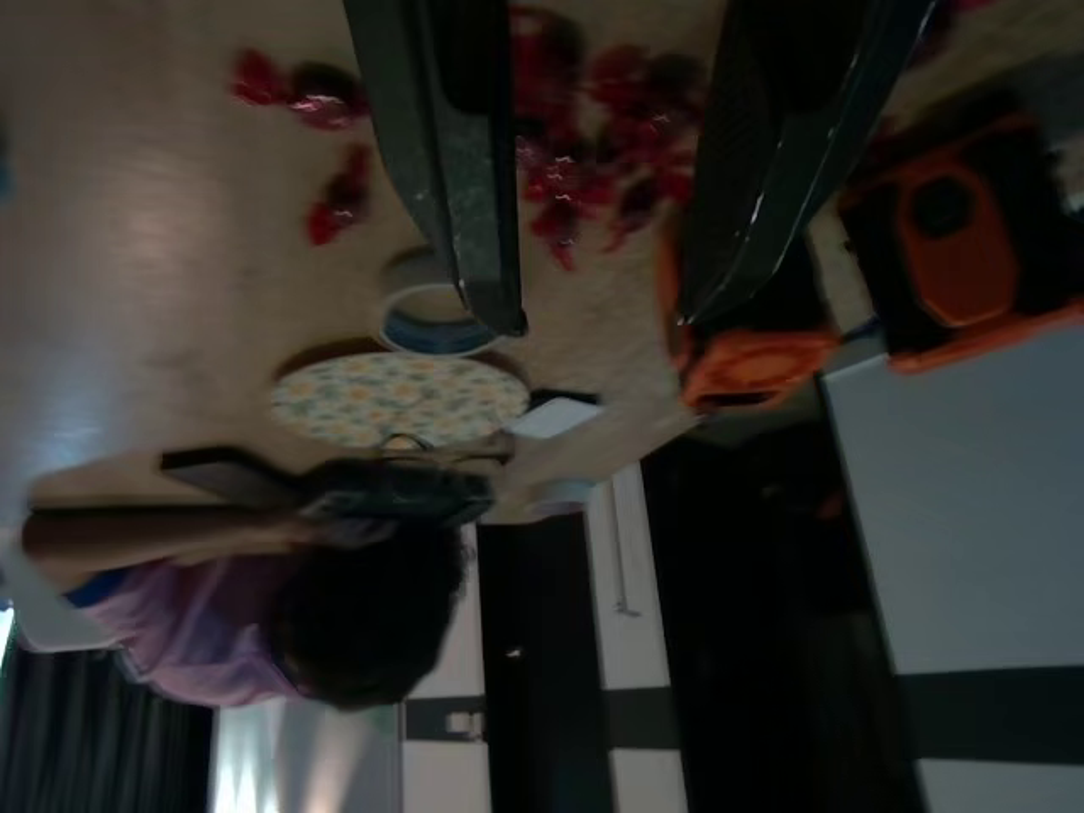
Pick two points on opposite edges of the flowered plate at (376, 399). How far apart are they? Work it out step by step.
Physical span ~ 18.6 cm
Edge pixels: (273, 399), (527, 399)
Span in pixels = 527 - 273 = 254 px
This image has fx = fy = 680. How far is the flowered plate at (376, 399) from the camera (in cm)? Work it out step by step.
Depth = focal length * physical span / span in pixels = 680 * 18.6 / 254 = 49.8 cm
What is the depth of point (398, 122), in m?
0.069
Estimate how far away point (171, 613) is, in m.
0.824
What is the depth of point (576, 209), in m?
0.312
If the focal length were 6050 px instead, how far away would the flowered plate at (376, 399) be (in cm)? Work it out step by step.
Depth = focal length * physical span / span in pixels = 6050 * 18.6 / 254 = 443.0 cm
